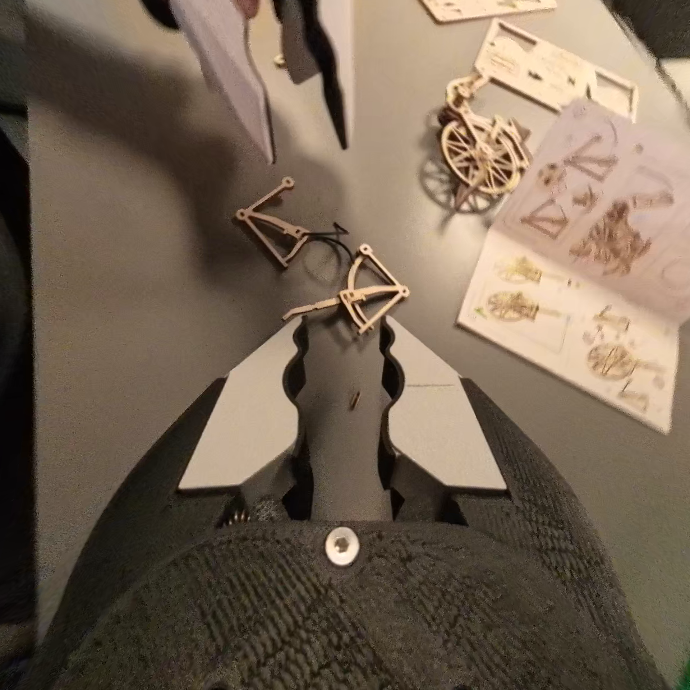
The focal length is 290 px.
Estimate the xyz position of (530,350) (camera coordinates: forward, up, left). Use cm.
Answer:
(19.6, -0.4, -12.6)

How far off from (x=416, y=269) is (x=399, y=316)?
3.9 cm

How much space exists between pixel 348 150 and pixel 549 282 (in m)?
0.181

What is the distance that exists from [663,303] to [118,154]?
40.0 cm

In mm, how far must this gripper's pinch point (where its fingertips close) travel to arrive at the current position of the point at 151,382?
108

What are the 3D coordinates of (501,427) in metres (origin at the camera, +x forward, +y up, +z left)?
(0.076, -0.022, -0.041)

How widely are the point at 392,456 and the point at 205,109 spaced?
268mm

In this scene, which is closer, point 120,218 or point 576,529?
point 576,529

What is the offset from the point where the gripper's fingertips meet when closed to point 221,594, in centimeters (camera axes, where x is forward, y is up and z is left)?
(-10.9, -5.2, 1.9)

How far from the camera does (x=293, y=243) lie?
191 mm

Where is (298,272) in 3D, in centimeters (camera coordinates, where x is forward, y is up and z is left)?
(18.6, 4.6, 3.0)

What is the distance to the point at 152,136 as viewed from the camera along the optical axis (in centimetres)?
19.7

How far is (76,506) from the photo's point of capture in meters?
0.134

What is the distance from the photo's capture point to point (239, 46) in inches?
4.72

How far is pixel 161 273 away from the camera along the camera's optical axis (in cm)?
17.2

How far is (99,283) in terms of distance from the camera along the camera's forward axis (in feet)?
0.539

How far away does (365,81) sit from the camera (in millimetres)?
244

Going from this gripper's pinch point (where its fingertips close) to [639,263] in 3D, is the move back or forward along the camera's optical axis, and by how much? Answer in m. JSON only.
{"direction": "forward", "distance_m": 0.056}

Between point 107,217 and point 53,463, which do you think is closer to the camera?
point 53,463

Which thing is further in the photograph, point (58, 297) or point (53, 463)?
point (58, 297)

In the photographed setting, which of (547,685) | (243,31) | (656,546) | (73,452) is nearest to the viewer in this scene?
(547,685)

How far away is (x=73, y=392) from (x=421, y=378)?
17.2cm

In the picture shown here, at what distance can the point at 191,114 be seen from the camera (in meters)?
0.208

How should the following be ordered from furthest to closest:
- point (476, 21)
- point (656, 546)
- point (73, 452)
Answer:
point (476, 21), point (656, 546), point (73, 452)

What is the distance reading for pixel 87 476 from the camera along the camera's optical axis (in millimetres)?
138

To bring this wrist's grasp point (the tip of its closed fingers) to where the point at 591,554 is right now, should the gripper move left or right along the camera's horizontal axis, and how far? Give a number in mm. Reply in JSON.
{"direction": "right", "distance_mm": 45}

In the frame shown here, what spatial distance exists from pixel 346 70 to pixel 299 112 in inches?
3.93
